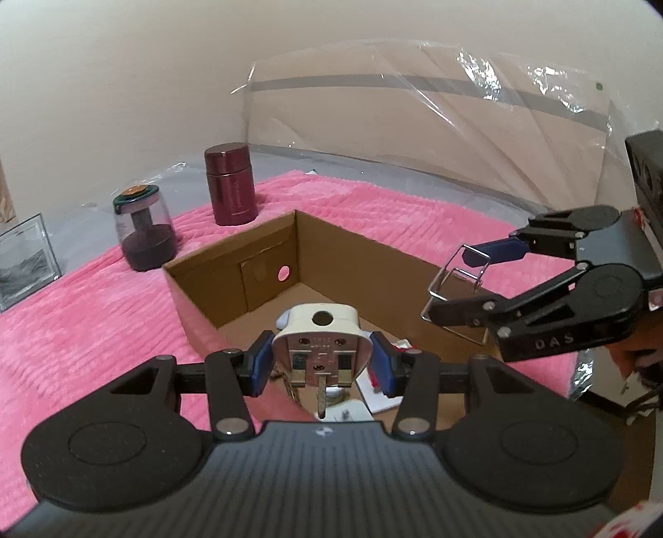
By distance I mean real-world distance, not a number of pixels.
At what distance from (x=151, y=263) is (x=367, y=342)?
556mm

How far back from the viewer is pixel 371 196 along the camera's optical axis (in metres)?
0.808

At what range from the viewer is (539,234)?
18.7 centimetres

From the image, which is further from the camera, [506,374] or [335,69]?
[335,69]

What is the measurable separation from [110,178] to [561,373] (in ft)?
4.962

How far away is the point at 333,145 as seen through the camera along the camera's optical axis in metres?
1.213

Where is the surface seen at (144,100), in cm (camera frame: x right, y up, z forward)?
(-77.2, 70.0, 104.1)

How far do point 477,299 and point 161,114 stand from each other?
1.433 metres

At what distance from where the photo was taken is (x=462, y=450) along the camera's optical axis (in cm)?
4.9

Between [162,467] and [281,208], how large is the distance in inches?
29.51

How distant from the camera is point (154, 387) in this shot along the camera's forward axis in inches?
2.77

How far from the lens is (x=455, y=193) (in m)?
0.876

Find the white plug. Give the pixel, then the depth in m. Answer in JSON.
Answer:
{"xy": [318, 347], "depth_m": 0.134}

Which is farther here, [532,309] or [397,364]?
[532,309]

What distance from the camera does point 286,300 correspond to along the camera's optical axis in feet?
1.552

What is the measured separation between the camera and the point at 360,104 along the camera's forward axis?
1.068 metres

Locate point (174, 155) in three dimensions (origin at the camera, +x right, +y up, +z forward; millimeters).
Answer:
(-688, 492, 1256)

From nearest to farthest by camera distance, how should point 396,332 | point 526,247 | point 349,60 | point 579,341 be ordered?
point 579,341
point 526,247
point 396,332
point 349,60
